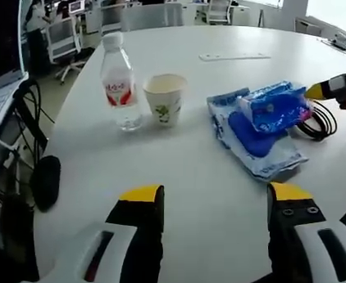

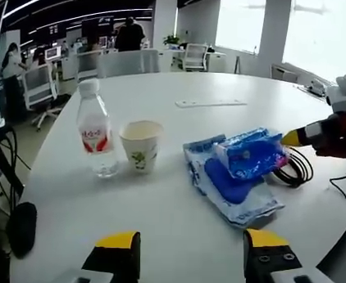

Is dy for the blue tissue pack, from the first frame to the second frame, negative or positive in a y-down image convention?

positive

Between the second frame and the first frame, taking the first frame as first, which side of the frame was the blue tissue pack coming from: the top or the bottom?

the top

